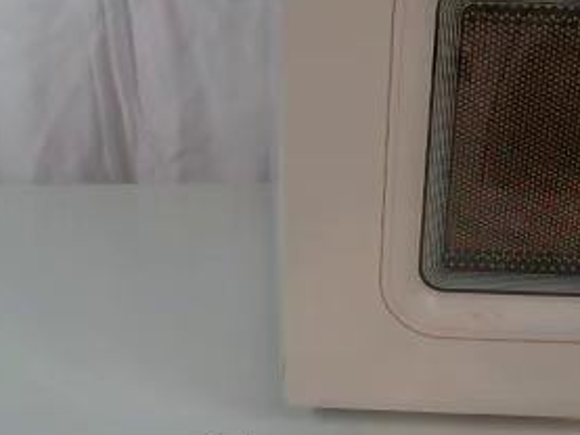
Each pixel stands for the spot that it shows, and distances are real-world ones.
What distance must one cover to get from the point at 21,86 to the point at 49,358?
310mm

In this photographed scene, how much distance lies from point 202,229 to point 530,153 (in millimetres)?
303

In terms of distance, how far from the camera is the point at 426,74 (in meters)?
0.298

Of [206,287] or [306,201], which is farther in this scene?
[206,287]

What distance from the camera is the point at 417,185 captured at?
320 millimetres

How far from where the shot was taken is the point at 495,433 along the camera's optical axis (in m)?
0.374

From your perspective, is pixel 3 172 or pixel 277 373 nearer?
pixel 277 373

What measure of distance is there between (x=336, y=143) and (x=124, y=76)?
0.407 metres

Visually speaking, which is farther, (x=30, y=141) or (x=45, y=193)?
(x=30, y=141)

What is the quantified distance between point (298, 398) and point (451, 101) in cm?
15.0

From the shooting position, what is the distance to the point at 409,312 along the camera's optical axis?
1.143 feet

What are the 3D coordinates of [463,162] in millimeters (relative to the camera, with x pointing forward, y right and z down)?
(318, 68, -22)

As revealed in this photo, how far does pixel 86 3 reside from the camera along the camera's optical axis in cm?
65.4

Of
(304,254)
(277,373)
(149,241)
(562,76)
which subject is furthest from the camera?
(149,241)

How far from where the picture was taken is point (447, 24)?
11.47 inches

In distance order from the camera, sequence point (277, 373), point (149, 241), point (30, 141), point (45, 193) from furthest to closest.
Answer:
1. point (30, 141)
2. point (45, 193)
3. point (149, 241)
4. point (277, 373)

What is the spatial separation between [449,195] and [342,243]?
0.046m

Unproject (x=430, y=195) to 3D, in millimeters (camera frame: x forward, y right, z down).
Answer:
(325, 56, -9)

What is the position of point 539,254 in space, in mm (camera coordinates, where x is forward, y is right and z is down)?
(338, 104, 15)

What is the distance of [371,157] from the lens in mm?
314

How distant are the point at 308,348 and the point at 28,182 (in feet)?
1.409

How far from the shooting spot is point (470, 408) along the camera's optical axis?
0.375 meters

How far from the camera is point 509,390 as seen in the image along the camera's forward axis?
0.370 meters
